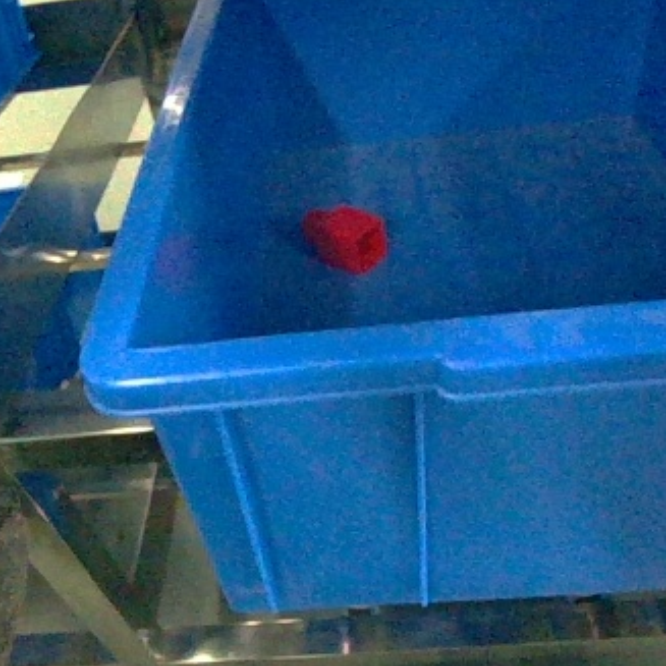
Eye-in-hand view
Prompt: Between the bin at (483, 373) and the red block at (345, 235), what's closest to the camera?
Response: the bin

